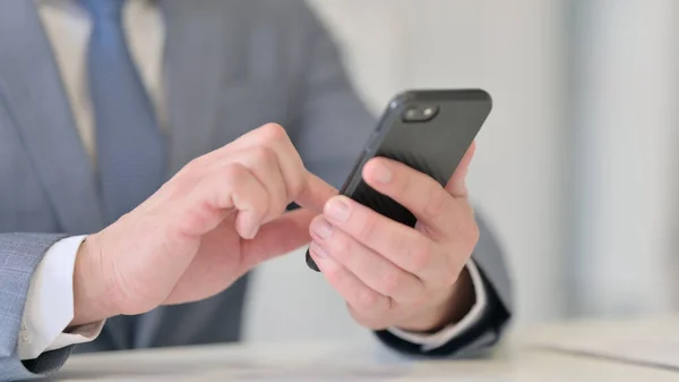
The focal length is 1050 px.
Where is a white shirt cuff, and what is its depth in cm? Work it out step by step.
Pixel: (53, 304)
Edge pixels: (36, 357), (65, 238)
Size in the image = sqrt((65 - 36)^2 + (357 - 238)^2) = 122 px
Real size ≈ 7.0 cm
Depth = focal length * real size / size in the image = 1050 * 7.0 / 122 = 60.2 cm
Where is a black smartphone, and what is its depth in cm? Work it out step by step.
Pixel: (420, 142)
Edge pixels: (307, 251), (481, 90)
Size in the image = sqrt((481 - 307)^2 + (251 - 90)^2) = 237 px
Real size ≈ 12.4 cm
Depth = focal length * real size / size in the image = 1050 * 12.4 / 237 = 54.9 cm
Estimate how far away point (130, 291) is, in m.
0.61
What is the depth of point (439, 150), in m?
0.57
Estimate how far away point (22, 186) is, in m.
0.77
